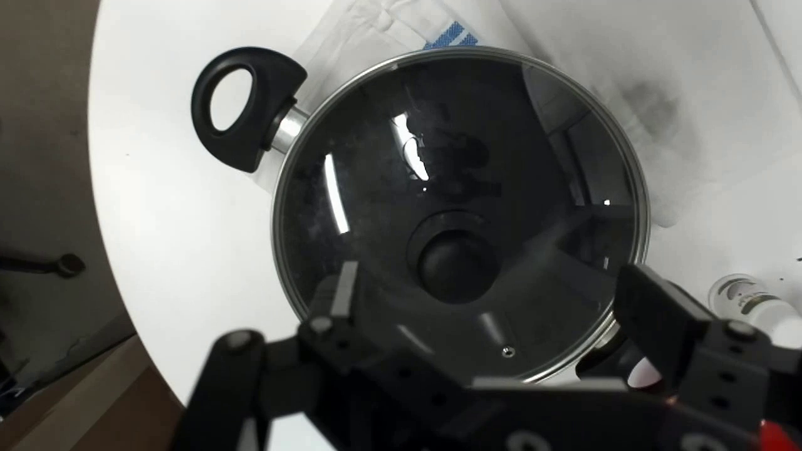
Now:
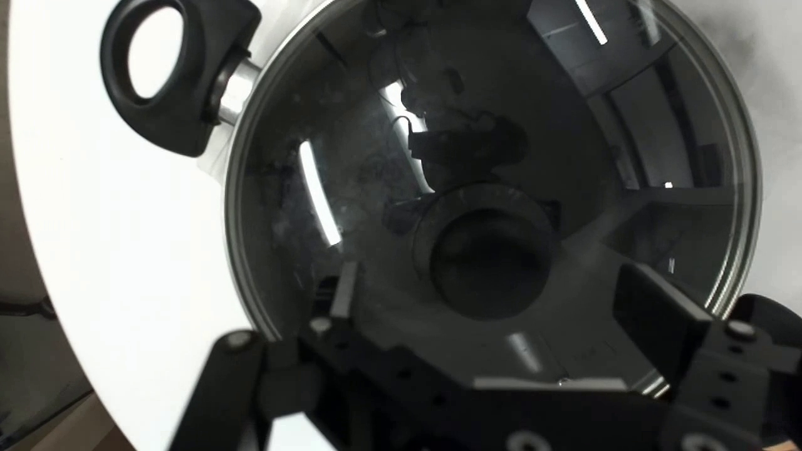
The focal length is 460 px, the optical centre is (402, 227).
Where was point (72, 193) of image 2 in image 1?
[135, 182]
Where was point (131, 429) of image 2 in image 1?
[170, 373]
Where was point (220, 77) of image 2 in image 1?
[275, 119]
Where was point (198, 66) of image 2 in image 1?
[262, 111]
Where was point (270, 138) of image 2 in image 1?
[308, 164]
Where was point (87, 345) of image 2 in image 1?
[138, 304]
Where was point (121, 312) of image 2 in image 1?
[169, 279]
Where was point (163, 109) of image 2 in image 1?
[233, 140]
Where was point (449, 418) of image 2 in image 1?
on the gripper
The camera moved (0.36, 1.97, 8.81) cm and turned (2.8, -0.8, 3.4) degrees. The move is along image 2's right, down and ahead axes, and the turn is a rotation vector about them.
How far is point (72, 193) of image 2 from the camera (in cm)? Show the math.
In image 1: (135, 182)
Lens distortion: small
Corrected for the turn = (135, 182) rotated by (-2.8, 0.8, -3.4) degrees = (143, 220)
Parallax in x = 143 − 72 = 71 px
Pixels from centre = 143 − 402 = -259 px
Depth = (focal length × move right − pixels from centre × move ahead) / parallax = (460 × 0.36 − (-259) × 8.81) / 71 = (165.6 − (-2281.79)) / 71 = 2447.39 / 71 = 34.5 cm
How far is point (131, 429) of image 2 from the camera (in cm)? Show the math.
In image 1: (170, 373)
Lens distortion: small
Corrected for the turn = (170, 373) rotated by (-2.8, 0.8, -3.4) degrees = (184, 411)
Parallax in x = 184 − 131 = 53 px
Pixels from centre = 184 − 402 = -218 px
Depth = (focal length × move right − pixels from centre × move ahead) / parallax = (460 × 0.36 − (-218) × 8.81) / 53 = (165.6 − (-1920.58)) / 53 = 2086.18 / 53 = 39.4 cm
